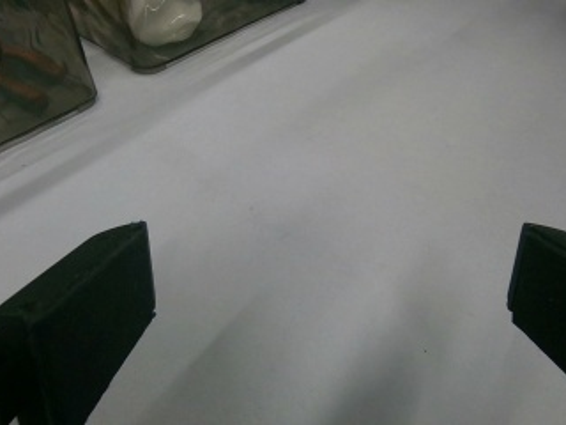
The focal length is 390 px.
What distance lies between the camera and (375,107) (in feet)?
0.673

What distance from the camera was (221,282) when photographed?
135 mm

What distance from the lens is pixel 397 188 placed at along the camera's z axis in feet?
0.553

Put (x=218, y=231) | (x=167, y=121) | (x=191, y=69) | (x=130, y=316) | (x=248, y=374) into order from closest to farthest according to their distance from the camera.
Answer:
(x=130, y=316) < (x=248, y=374) < (x=218, y=231) < (x=167, y=121) < (x=191, y=69)

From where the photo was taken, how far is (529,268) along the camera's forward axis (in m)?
0.075

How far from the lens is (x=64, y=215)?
0.148 m

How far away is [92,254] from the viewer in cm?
7.4

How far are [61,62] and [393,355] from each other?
174 millimetres

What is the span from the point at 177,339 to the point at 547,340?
99 millimetres

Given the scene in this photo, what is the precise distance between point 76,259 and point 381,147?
14.7 centimetres

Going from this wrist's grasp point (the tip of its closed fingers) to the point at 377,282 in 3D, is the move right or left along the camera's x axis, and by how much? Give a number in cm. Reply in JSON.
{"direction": "right", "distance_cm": 2.1}

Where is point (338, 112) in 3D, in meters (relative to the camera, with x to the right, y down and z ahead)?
(0.029, -0.052, 0.200)

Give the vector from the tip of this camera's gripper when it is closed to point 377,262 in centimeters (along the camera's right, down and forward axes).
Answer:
(2.2, 1.2, 3.1)

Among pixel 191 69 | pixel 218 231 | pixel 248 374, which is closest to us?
pixel 248 374

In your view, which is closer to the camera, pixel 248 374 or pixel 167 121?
pixel 248 374

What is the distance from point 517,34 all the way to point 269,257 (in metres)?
0.267

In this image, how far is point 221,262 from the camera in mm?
140

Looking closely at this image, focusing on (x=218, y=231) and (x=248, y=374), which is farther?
(x=218, y=231)

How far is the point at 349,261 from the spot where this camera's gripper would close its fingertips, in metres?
0.035

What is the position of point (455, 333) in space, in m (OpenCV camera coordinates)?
(0.059, 0.041, 0.129)

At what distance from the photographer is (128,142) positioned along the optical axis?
17.4cm

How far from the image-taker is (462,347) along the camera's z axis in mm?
126

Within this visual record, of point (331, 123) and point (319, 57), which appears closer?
point (331, 123)

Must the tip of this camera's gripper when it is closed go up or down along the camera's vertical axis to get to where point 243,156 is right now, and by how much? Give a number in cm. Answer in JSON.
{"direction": "up", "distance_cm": 3.3}

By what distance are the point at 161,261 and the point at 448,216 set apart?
11.6 centimetres

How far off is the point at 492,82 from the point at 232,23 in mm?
163

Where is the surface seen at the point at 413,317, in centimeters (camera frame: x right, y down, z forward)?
(4.5, 3.7, 13.1)
